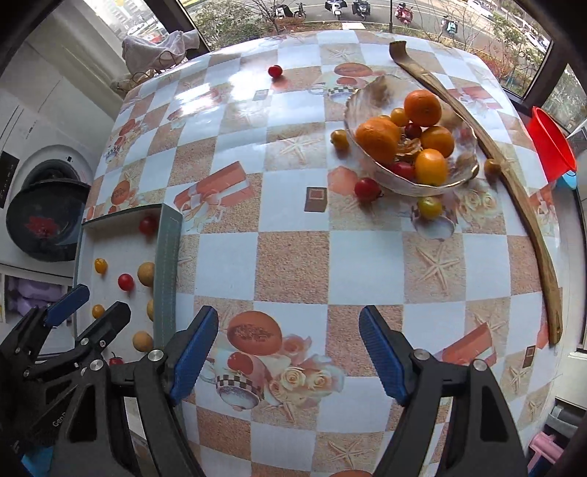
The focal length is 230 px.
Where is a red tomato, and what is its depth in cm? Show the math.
Pixel: (367, 189)
Edge pixels: (361, 178), (372, 201)
Span in pixels = √((372 − 361)² + (201 − 178)²) = 25 px
Physical span ≈ 2.1 cm
Depth = focal length × physical span ÷ span in pixels = 230 × 2.1 ÷ 25 = 19.3 cm
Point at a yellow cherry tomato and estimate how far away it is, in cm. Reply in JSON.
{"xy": [429, 206], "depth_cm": 16.0}
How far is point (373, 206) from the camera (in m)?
0.189
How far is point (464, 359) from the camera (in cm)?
14.2
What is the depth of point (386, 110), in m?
0.192
